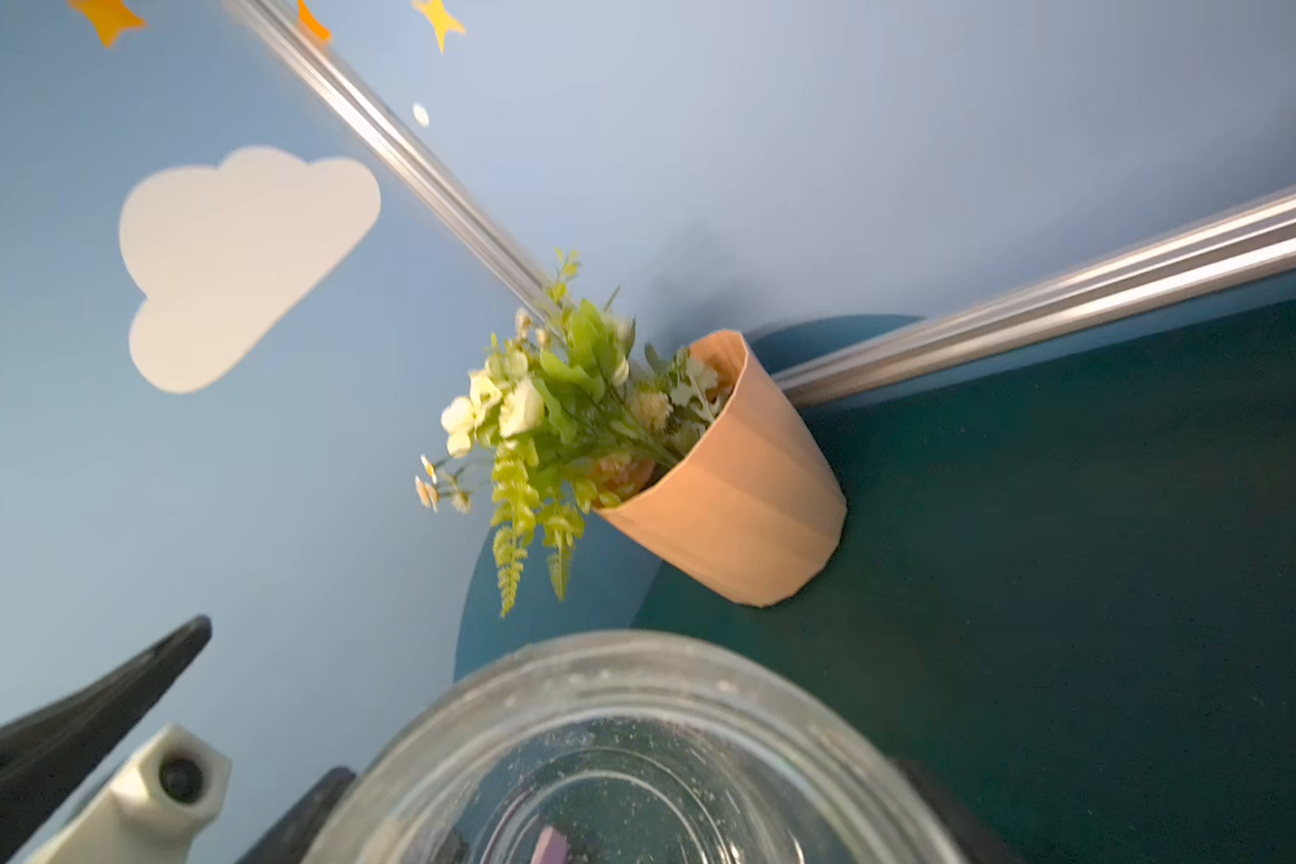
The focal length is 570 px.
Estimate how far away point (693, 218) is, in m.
0.534
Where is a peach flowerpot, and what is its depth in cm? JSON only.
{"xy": [744, 510], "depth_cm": 45.6}
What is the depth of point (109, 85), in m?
0.524
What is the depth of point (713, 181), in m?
0.495
